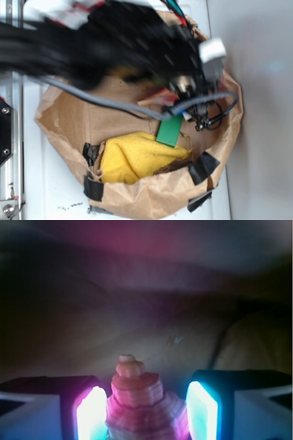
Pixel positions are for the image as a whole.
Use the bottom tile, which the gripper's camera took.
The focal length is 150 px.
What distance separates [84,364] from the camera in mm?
111

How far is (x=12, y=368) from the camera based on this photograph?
10.8 centimetres

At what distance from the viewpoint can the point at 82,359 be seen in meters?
0.112

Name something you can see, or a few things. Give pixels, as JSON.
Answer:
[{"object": "shell", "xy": [142, 403]}]
